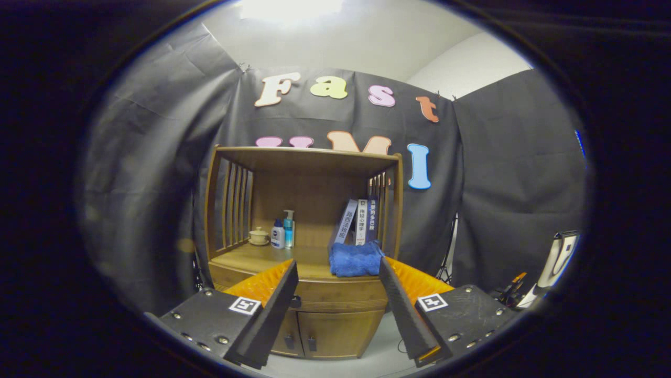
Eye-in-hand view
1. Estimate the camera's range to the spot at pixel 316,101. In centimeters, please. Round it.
85 centimeters
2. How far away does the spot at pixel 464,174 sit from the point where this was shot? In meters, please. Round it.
0.94 meters
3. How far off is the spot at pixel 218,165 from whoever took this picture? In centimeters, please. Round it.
43 centimeters
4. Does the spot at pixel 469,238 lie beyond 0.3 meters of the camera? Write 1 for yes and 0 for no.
1
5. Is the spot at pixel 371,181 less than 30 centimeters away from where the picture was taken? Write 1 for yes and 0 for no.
0
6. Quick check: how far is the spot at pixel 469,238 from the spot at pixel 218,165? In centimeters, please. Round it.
134 centimeters
